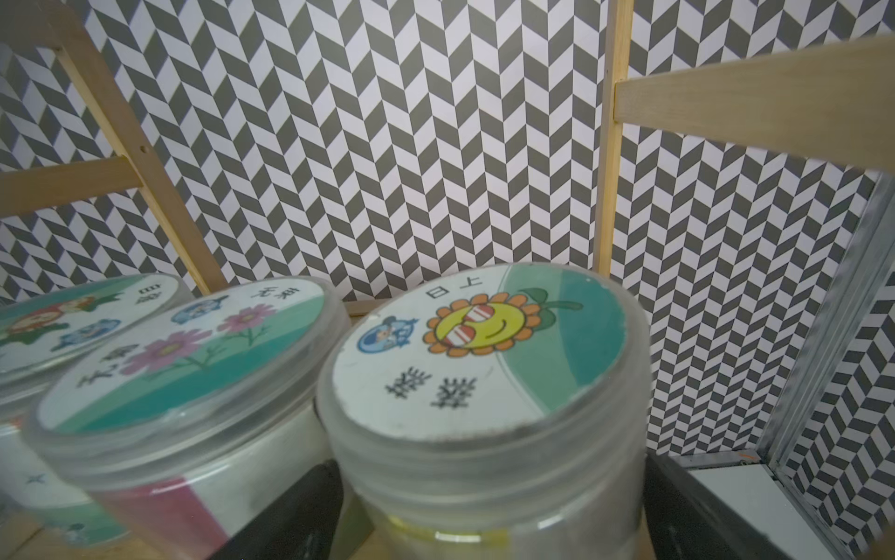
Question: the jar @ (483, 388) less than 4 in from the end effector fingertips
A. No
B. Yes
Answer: B.

